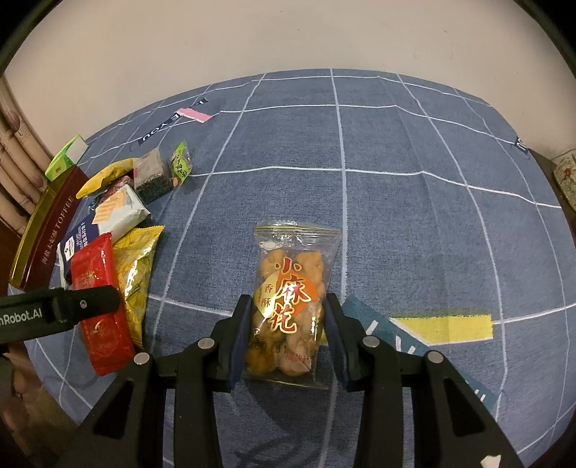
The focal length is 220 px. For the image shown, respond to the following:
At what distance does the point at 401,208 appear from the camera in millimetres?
152

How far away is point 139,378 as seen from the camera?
1.97 inches

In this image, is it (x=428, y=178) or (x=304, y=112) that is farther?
(x=304, y=112)

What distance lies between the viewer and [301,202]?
0.168m

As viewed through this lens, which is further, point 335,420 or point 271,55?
point 271,55

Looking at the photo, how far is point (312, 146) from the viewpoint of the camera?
0.203m

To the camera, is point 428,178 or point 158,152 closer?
point 428,178

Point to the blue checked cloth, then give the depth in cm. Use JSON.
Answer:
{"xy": [396, 216], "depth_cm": 15.0}

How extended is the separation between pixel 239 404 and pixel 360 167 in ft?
0.651

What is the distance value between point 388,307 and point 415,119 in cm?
23.3

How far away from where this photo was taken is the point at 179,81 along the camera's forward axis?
370mm

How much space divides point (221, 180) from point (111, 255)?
118 millimetres

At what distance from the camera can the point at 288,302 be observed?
0.351ft

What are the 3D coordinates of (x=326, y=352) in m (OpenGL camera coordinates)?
(0.022, -0.066, -0.110)

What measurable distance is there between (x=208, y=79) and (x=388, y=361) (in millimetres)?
528

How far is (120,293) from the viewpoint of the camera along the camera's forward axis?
0.125 metres

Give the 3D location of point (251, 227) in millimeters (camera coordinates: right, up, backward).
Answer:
(-27, 5, -162)

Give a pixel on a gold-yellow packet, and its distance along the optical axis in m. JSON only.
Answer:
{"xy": [138, 266], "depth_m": 0.141}

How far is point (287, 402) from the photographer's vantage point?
9.7 cm
